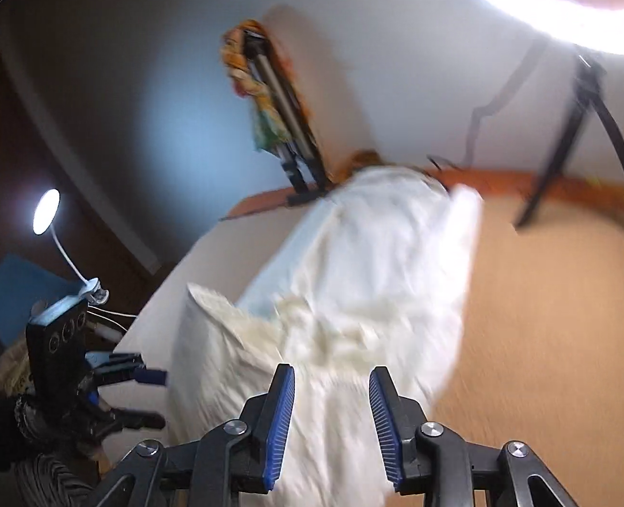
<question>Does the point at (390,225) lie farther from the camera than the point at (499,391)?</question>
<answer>yes</answer>
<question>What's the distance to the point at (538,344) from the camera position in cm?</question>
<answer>It's roughly 17.4 centimeters from the lens.</answer>
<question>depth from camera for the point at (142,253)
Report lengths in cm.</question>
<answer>Maybe 150.2 centimeters.</answer>
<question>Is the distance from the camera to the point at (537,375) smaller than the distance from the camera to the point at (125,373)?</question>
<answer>yes</answer>
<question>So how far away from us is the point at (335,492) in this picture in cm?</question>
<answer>The point at (335,492) sits about 15.7 centimeters away.</answer>
